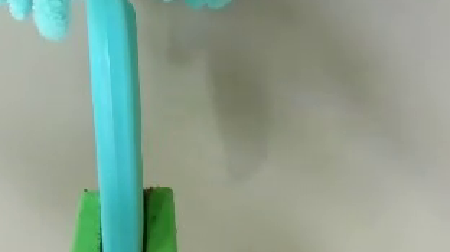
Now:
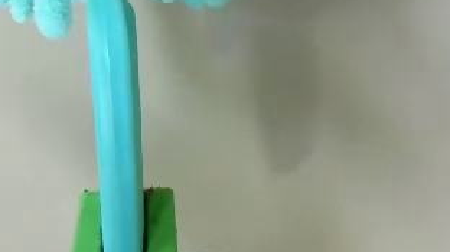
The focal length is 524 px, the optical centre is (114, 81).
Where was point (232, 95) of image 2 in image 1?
[312, 139]
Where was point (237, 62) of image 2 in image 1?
[317, 107]
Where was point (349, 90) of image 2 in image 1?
[417, 126]
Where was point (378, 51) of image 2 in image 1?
[442, 88]
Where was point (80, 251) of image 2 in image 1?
on the gripper
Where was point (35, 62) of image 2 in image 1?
hidden
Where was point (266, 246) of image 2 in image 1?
out of view
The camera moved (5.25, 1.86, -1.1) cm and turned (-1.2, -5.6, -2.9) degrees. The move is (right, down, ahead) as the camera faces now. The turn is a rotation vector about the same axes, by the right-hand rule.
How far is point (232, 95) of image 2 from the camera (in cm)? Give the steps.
Same point in image 1: (312, 139)
Lens distortion: too large to triangulate
Depth ≈ 20.8 cm
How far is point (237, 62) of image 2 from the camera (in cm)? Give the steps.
Same point in image 1: (317, 107)
Lens distortion: too large to triangulate
Depth ≈ 20.4 cm
